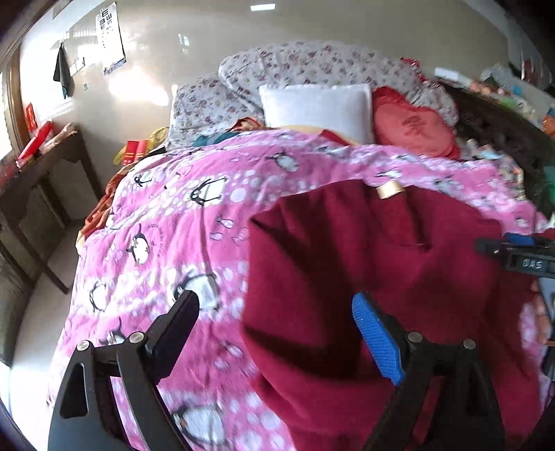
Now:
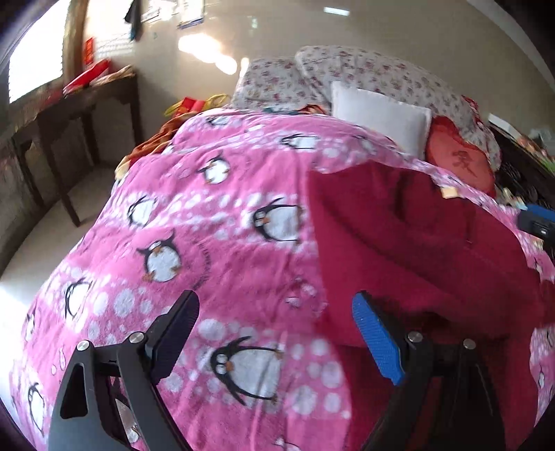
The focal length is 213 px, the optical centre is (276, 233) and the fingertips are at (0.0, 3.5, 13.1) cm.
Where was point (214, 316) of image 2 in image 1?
[163, 387]
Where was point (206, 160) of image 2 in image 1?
[131, 238]
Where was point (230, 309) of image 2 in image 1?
[171, 380]
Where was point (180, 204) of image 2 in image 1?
[122, 289]
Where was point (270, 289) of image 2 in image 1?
[199, 358]
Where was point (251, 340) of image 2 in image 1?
[194, 402]
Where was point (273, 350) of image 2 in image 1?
[213, 408]
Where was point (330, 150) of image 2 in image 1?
[238, 191]
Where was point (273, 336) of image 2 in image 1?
[210, 397]
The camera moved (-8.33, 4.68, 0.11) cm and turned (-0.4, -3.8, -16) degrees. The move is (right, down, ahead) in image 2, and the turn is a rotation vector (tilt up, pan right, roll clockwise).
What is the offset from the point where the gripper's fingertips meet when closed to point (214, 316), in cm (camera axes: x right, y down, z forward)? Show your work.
In image 1: (163, 387)
Lens distortion: too large to triangulate
Depth ~ 14.1 cm
Right of the camera ~ -4.4 cm
Down from the camera ~ 6.0 cm
Offset = (right, down, depth) - fingertips = (-4.4, 6.0, 14.1) - (0.0, 3.5, 13.1) = (-4.4, 2.5, 1.0) cm
If I closed now, would that point be between the fingertips? no
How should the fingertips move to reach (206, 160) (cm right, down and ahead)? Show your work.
In image 1: (131, 238)
Lens distortion: too large to triangulate
Depth ~ 25.0 cm
Right of the camera ~ -8.8 cm
Down from the camera ~ -9.2 cm
Offset = (right, down, depth) - fingertips = (-8.8, -9.2, 25.0) - (0.0, 3.5, 13.1) = (-8.8, -12.7, 11.9) cm
If I closed now, would that point be between the fingertips? no
